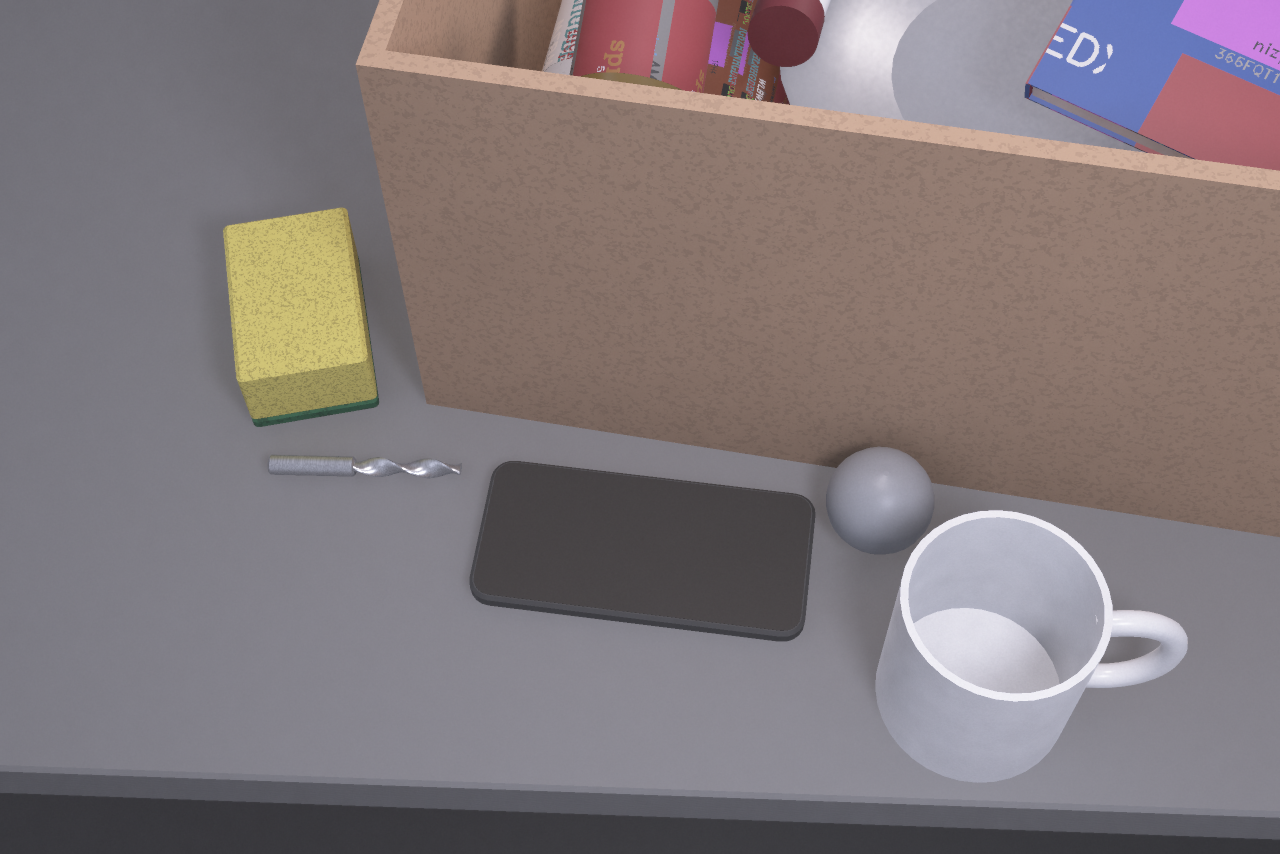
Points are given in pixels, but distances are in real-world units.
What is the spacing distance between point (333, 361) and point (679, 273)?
17.5 centimetres

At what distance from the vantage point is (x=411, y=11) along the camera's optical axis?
0.624 metres

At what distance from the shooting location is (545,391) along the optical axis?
29.68 inches

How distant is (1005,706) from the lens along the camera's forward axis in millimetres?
618

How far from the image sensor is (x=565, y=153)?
615 millimetres

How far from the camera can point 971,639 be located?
2.341 feet

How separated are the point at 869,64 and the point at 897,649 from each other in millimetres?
293

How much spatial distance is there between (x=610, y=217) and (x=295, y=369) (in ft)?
0.598

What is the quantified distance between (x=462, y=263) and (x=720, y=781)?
0.233m

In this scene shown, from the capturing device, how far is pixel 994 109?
0.780m

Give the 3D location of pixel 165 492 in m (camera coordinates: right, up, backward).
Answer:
(-0.211, -0.029, -0.758)

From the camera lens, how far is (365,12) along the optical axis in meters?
0.915

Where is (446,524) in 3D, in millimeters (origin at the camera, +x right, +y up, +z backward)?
(-85, -43, -749)

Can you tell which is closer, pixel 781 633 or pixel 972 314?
pixel 972 314

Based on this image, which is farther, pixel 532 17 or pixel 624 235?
pixel 532 17

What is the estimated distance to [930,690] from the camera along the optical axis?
635mm

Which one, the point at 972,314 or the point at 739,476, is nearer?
the point at 972,314
